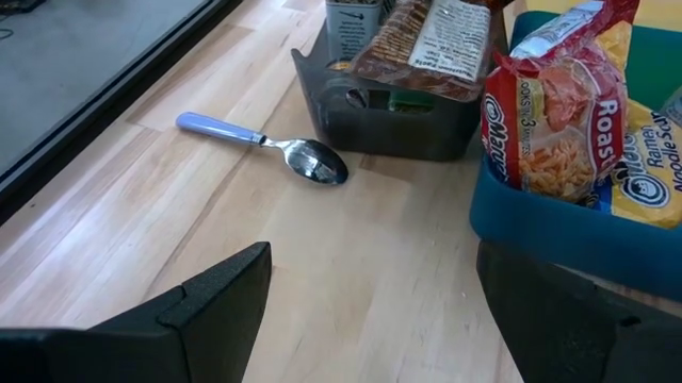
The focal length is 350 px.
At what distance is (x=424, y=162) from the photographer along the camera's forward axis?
0.883ft

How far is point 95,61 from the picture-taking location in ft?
6.11

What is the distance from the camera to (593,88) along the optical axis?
15.9cm

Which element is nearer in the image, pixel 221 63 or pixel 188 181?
pixel 188 181

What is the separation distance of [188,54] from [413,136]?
0.27 meters

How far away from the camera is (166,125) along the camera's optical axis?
12.05 inches

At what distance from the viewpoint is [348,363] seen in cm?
19.1

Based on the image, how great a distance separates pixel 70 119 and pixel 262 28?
0.21 metres

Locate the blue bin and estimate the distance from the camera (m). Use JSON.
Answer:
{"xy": [554, 234], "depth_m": 0.193}

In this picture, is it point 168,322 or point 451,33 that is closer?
point 168,322

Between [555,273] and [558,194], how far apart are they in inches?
4.62

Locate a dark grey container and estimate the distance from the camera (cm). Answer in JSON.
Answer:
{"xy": [400, 117], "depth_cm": 23.2}

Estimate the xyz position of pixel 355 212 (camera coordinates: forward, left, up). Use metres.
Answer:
(0.246, -0.008, -0.012)

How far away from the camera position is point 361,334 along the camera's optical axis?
0.20 metres

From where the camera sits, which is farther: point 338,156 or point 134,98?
point 134,98

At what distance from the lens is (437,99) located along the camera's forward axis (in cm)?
21.3

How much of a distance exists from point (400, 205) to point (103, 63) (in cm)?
220.5

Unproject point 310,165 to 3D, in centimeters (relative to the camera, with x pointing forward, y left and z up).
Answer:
(26.0, 2.5, 2.2)

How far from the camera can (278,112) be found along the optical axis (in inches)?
12.19
